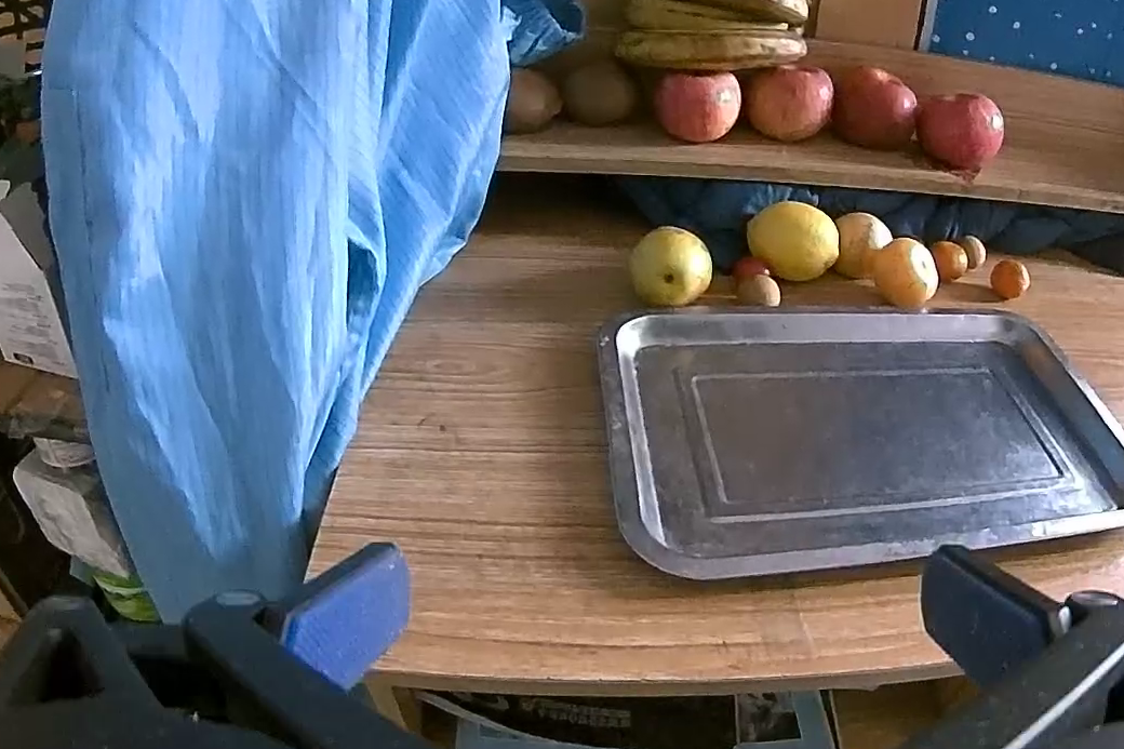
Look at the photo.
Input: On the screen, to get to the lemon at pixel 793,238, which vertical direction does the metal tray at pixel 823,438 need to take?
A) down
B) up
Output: B
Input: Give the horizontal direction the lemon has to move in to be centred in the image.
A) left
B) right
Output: A
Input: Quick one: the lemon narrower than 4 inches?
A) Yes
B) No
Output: A
